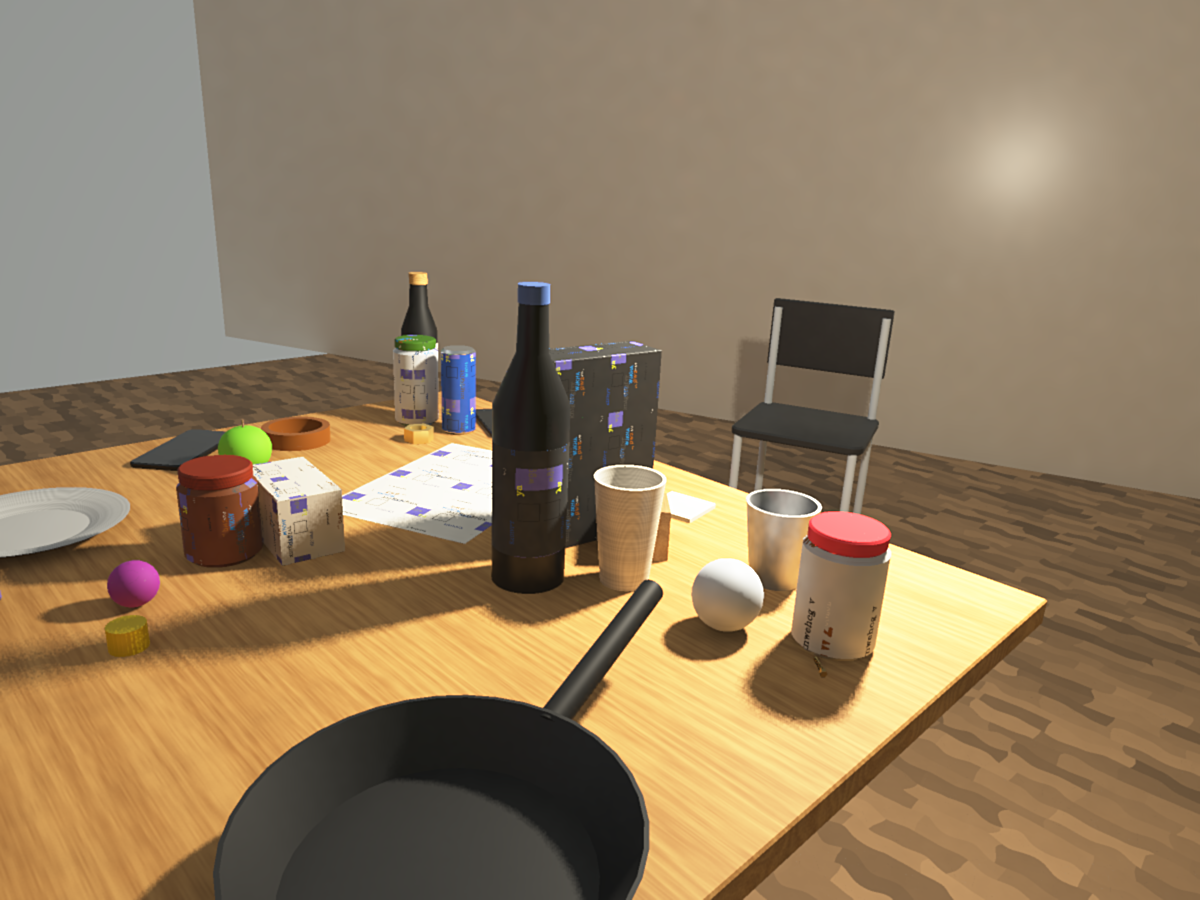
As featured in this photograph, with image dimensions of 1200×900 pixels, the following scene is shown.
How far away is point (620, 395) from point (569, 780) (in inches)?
18.17

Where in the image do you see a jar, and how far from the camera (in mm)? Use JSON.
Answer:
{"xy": [219, 510], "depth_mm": 831}

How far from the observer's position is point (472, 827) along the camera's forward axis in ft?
1.736

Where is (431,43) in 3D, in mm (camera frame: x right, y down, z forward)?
(-958, -2311, 4742)

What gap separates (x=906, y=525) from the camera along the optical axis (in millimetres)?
3264

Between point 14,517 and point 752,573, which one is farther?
point 14,517

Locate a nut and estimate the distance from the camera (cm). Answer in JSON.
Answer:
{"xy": [418, 434], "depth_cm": 125.6}

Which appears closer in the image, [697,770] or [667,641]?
[697,770]

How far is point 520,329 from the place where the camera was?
776 mm

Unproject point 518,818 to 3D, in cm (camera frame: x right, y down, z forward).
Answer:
(-5.3, 23.8, 53.8)

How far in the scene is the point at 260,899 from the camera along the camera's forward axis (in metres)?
0.457

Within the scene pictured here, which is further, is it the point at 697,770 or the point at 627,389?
the point at 627,389

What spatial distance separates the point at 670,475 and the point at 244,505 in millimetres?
569

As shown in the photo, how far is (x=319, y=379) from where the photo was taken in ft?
16.443

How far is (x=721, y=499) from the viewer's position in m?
1.102

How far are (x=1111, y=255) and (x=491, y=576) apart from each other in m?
3.733

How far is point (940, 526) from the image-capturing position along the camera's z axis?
327.1 centimetres

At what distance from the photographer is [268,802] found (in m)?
0.502

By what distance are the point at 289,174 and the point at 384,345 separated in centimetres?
126.6
